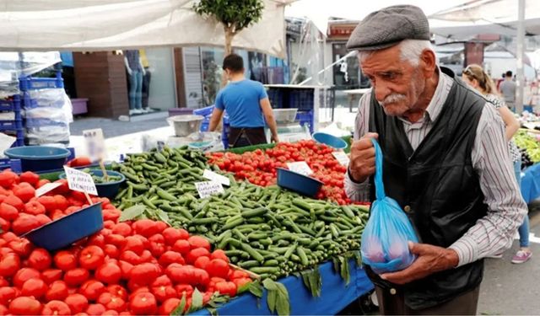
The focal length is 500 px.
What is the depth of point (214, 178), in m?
4.38
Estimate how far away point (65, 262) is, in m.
2.48
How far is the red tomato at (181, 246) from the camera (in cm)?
294.9
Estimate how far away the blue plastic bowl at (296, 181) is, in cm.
429.7
